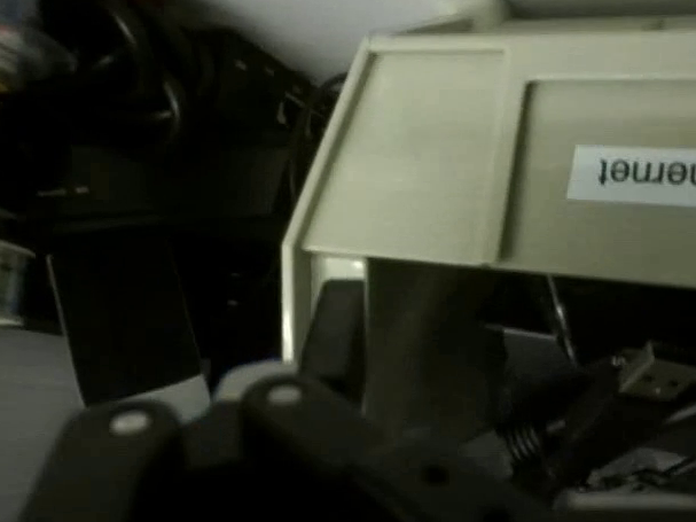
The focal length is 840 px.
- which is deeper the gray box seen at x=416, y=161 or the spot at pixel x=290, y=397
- the gray box seen at x=416, y=161
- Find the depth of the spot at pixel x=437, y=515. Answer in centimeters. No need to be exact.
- 8 cm
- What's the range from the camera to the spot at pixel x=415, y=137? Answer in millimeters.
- 218 mm
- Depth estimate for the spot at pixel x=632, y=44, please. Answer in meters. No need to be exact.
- 0.19 m
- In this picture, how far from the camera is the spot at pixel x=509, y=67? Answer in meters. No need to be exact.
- 0.21 m
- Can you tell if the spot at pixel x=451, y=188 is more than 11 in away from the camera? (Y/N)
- N
